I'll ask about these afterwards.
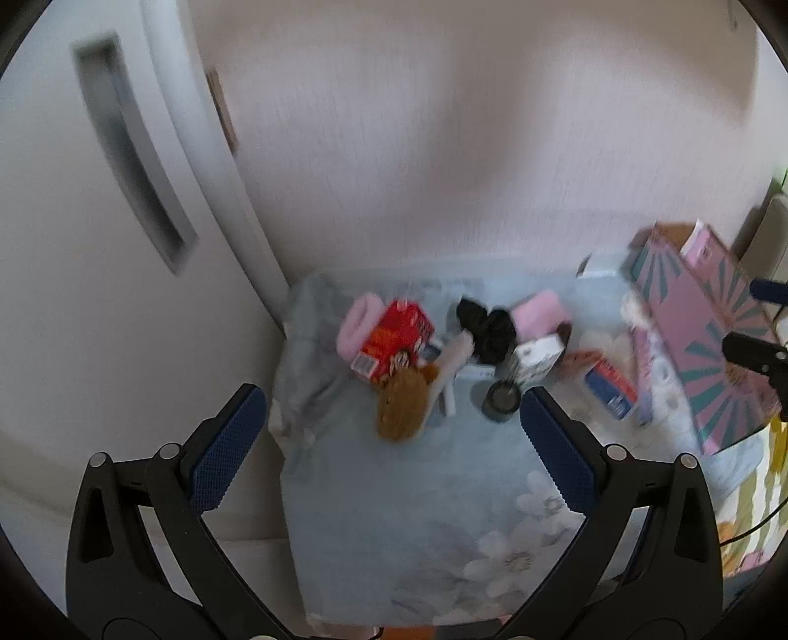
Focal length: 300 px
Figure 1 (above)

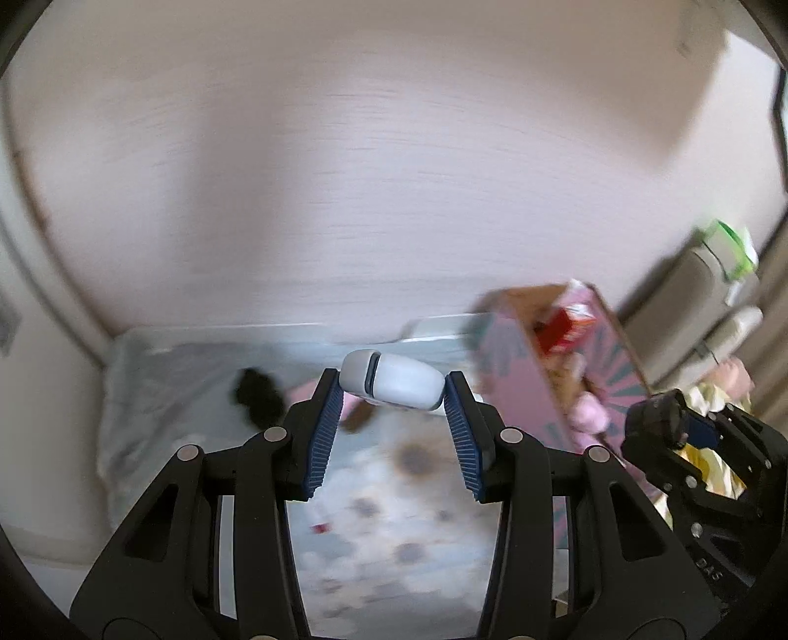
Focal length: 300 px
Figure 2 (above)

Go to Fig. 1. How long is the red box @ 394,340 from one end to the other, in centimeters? ~9.2 centimetres
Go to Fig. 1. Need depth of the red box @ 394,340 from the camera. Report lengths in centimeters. ~29.9 centimetres
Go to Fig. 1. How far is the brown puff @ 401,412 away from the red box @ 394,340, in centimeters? ~7.1 centimetres
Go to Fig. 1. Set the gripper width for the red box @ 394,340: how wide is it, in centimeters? ~5.9 centimetres
